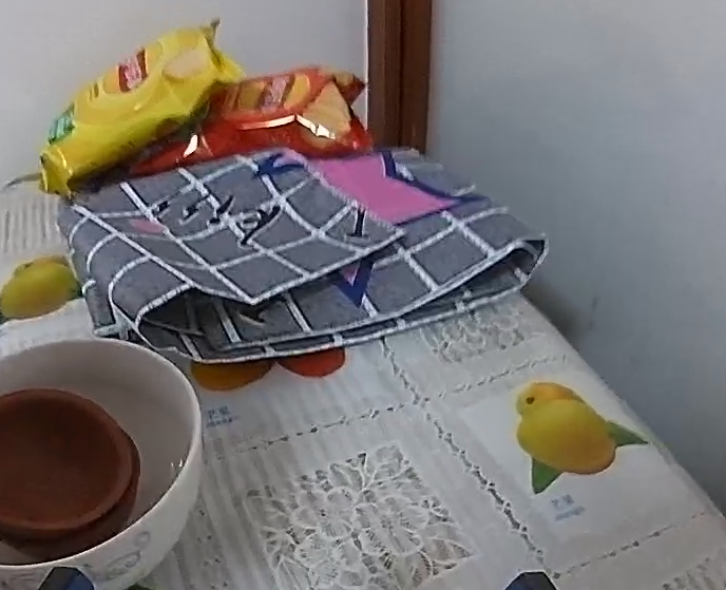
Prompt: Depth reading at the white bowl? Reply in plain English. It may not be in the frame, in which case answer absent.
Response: Estimated at 25.2 cm.

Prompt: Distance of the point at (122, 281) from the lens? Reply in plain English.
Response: Close to 31.1 cm.

